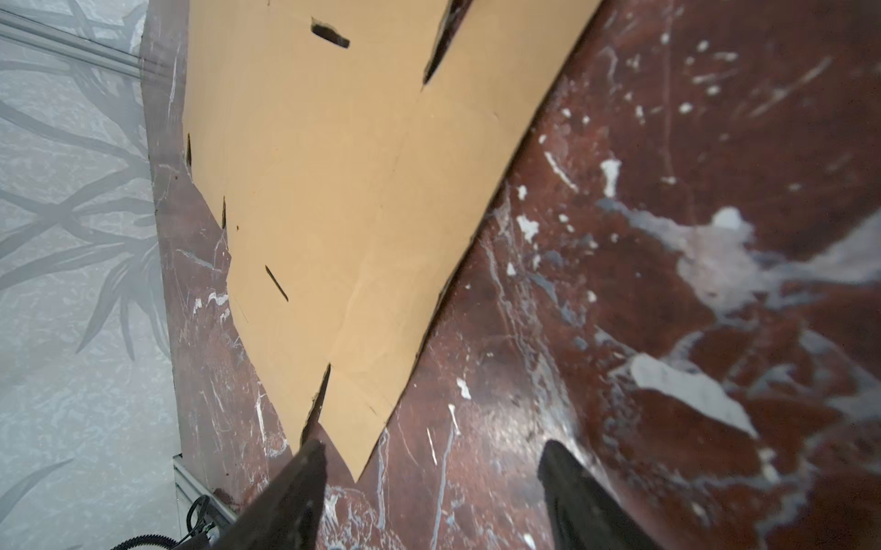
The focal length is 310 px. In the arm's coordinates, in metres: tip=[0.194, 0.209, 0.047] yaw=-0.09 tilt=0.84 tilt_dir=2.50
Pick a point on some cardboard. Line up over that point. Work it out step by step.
Cardboard: at (350, 165)
Spot straight below the gripper: (492, 408)
Offset right in the image: about -0.088 m
Offset up in the image: about 0.104 m
Image right, in the arm's axes = (cos(yaw), sin(yaw)) = (cos(-0.09), sin(-0.09)) = (0.996, -0.090)
Image up, in the arm's axes = (-sin(yaw), cos(yaw)) = (0.090, 0.996)
Move = offset right * image right + offset up * image up = -0.088 * (0.996, -0.090) + 0.104 * (0.090, 0.996) = (-0.078, 0.112) m
New position = tip + move = (0.194, 0.209) + (-0.078, 0.112) = (0.116, 0.321) m
Distance to move = sqrt((-0.078)^2 + 0.112^2) = 0.136 m
Lined up before the move (within 0.02 m)? 0.136 >= 0.02, so no
